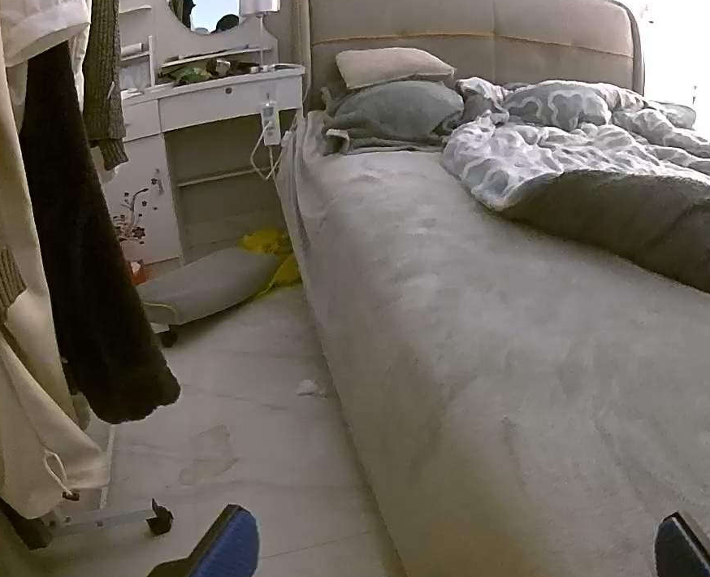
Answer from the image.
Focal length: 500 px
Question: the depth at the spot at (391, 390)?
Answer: The depth is 21.5 in.

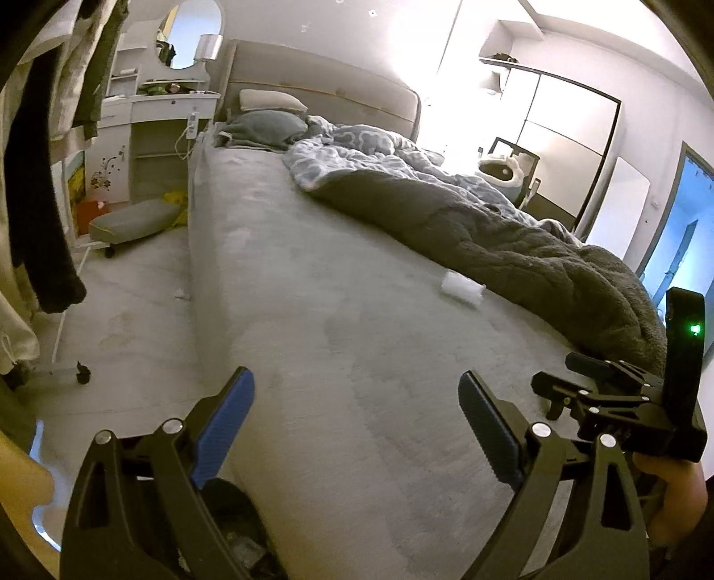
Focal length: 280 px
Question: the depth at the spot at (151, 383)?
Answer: The depth is 21.0 in.

